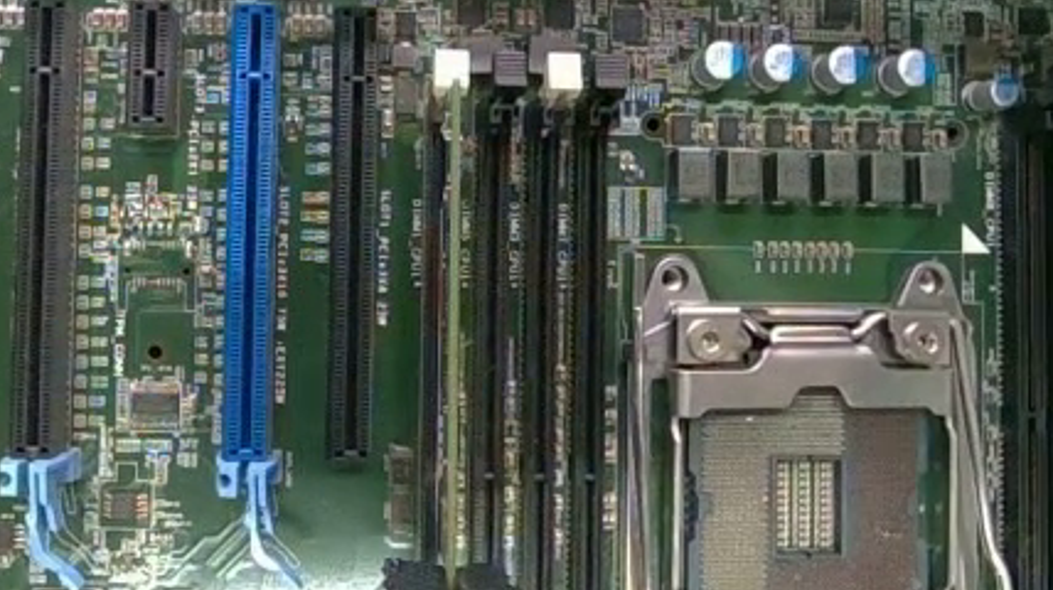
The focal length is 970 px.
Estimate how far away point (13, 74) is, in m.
0.199
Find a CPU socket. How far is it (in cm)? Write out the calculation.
Pixel: (808, 492)
Endpoints: (623, 498), (989, 509)
Size in the image = √((989 - 623)² + (509 - 498)²) = 366 px
Physical size ≈ 7.9 cm
Distance from the camera = focal length · physical size / size in the image = 970 · 7.9 / 366 = 20.9 cm
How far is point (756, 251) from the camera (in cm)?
20.5
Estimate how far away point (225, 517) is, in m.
0.197
